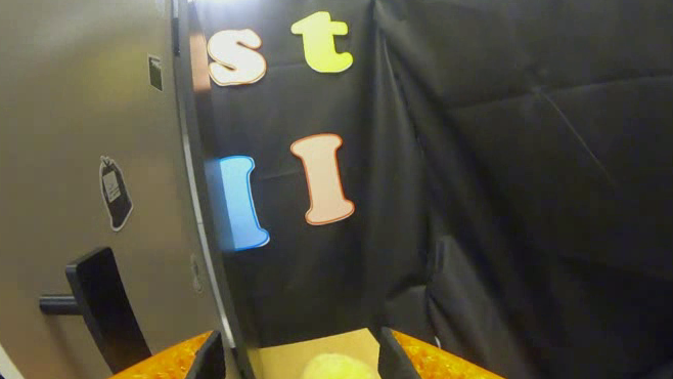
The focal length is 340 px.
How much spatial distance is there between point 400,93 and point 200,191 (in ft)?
2.986

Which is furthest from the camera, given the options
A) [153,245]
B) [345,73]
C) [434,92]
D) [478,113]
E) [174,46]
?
[345,73]

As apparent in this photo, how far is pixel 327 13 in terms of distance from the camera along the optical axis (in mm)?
1068

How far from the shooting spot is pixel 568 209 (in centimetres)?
55.2

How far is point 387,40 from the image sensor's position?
3.625 ft

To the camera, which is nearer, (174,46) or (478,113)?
(174,46)

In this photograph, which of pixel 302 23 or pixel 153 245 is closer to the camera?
pixel 153 245

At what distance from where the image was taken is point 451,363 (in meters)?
0.106

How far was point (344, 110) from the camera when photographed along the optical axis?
1090mm

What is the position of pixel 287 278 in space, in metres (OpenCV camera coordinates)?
(-0.153, 0.326, 1.019)

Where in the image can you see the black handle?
[107, 310]

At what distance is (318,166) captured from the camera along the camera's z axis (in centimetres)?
105.5

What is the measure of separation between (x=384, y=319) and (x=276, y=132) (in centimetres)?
85.0

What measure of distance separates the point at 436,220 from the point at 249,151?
681mm

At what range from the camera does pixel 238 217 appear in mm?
919

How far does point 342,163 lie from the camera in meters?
1.088

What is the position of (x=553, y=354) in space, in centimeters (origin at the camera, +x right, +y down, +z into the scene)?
(58.9, 47.2, 61.7)

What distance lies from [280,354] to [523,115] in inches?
38.50
